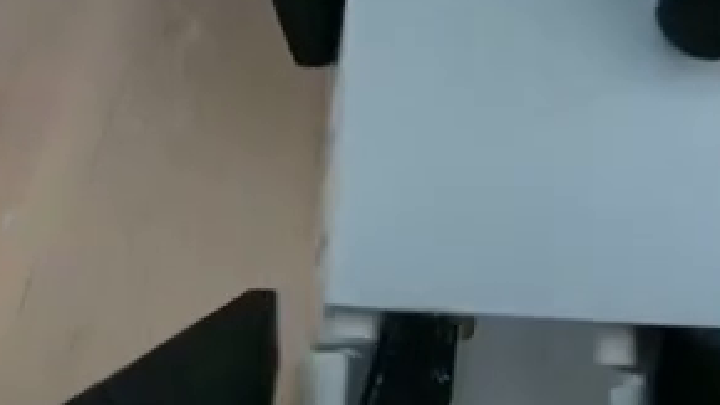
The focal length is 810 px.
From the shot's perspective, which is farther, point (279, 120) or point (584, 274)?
point (279, 120)

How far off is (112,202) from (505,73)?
79mm

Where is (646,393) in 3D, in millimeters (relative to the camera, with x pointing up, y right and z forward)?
(-21, 31, 88)

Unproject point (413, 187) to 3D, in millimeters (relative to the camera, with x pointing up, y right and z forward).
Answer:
(2, 6, 90)

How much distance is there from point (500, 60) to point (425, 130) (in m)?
0.01

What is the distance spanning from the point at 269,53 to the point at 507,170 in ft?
0.24

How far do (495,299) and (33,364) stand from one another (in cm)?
8.6

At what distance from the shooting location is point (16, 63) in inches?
6.02

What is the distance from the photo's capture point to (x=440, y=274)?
88mm

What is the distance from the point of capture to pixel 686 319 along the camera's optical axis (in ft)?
0.29

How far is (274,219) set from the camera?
0.14 meters

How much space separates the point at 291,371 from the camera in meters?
0.14

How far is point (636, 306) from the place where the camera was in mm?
87

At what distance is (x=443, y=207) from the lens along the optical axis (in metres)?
0.09

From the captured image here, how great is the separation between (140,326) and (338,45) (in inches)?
2.51

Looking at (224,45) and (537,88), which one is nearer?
(537,88)

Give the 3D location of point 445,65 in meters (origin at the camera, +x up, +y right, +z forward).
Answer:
(0.016, 0.010, 0.096)

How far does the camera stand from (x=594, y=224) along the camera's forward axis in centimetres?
9.0

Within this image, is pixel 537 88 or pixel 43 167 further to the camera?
pixel 43 167

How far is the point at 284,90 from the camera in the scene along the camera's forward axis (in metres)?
0.15

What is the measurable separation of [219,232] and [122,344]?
0.081 feet
